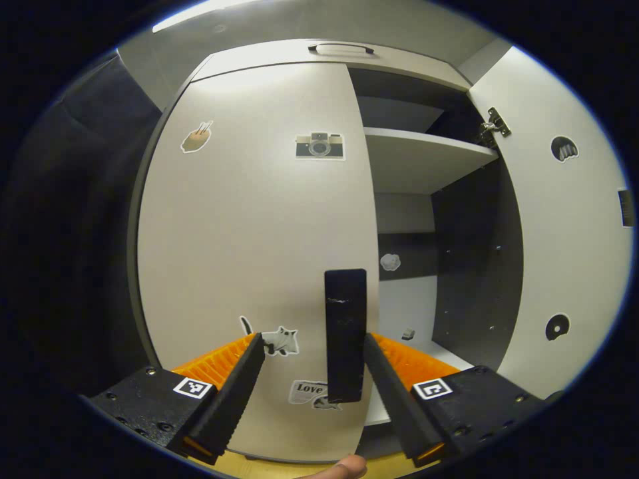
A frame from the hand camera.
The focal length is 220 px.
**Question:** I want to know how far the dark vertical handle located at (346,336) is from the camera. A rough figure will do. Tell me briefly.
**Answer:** Depth: 14 cm.

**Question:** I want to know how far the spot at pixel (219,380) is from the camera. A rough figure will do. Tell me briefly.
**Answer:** Depth: 8 cm.

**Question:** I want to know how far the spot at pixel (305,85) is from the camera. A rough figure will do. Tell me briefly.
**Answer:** Depth: 20 cm.

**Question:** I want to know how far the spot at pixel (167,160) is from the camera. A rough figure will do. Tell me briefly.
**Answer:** Depth: 18 cm.

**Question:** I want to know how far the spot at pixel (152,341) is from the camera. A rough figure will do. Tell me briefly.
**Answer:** Depth: 16 cm.

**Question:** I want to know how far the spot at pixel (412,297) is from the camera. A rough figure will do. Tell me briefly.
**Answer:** Depth: 46 cm.

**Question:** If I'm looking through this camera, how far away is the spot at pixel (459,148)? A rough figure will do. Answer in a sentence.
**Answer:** I'd estimate 24 cm.

